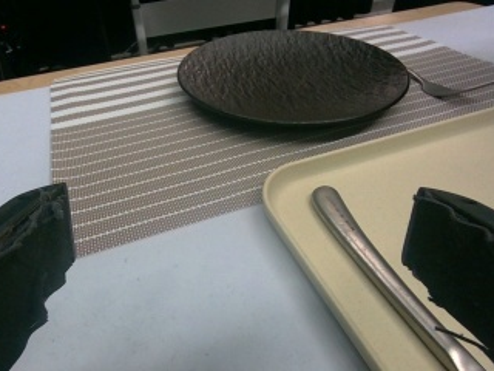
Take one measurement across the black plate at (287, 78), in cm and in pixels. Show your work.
Real size ~ 20.0 cm
Opposite edges: (178, 78), (408, 78)
Apparent size = 408 - 178 = 230 px
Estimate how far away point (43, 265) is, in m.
0.073
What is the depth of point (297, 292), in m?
0.167
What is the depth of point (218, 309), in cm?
16.2
